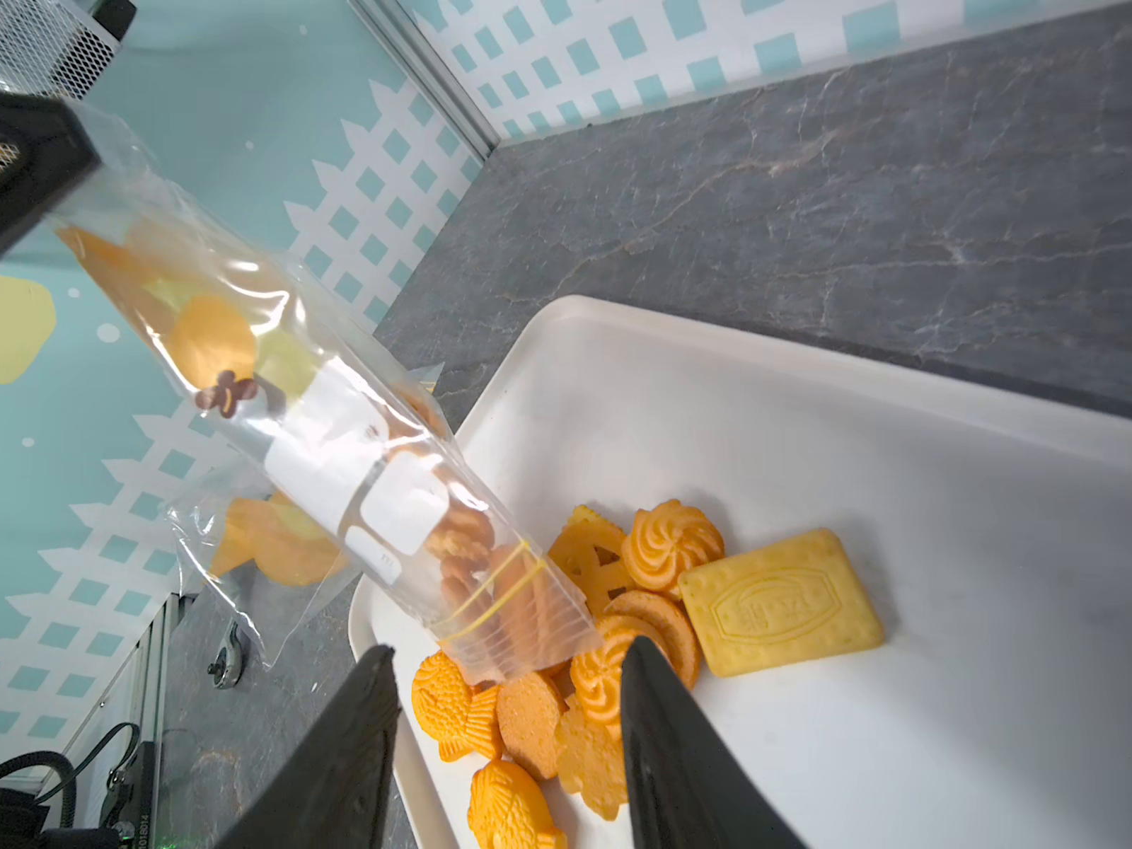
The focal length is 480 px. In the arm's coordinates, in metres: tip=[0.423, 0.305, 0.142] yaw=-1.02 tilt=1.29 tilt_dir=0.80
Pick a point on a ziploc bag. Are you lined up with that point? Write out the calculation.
Ziploc bag: pixel (308, 396)
Spot straight below the gripper: (731, 767)
Gap right in the image ~ -0.043 m
Gap up in the image ~ 0.071 m
Image right, in the arm's axes = (cos(yaw), sin(yaw)) = (cos(-1.02), sin(-1.02)) = (0.523, -0.852)
Image up, in the arm's axes = (-sin(yaw), cos(yaw)) = (0.852, 0.523)
Move = gap right * image right + gap up * image up = -0.043 * (0.523, -0.852) + 0.071 * (0.852, 0.523) = (0.038, 0.074) m
Goal = tip + move = (0.423, 0.305) + (0.038, 0.074) = (0.461, 0.379) m
Length of the move = sqrt(0.038**2 + 0.074**2) = 0.083 m
Lined up (within 0.02 m)? 0.083 >= 0.02, so no
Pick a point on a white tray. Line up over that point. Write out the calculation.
White tray: pixel (1006, 729)
Spot straight below the gripper: (731, 767)
Gap right in the image ~ 0.078 m
Gap up in the image ~ 0.003 m
Image right, in the arm's axes = (cos(yaw), sin(yaw)) = (cos(-1.02), sin(-1.02)) = (0.523, -0.852)
Image up, in the arm's axes = (-sin(yaw), cos(yaw)) = (0.852, 0.523)
Move = gap right * image right + gap up * image up = 0.078 * (0.523, -0.852) + 0.003 * (0.852, 0.523) = (0.043, -0.065) m
Goal = tip + move = (0.423, 0.305) + (0.043, -0.065) = (0.466, 0.240) m
Length of the move = sqrt(0.043**2 + (-0.065)**2) = 0.078 m
Lined up to begin with (within 0.02 m)? 0.078 >= 0.02, so no
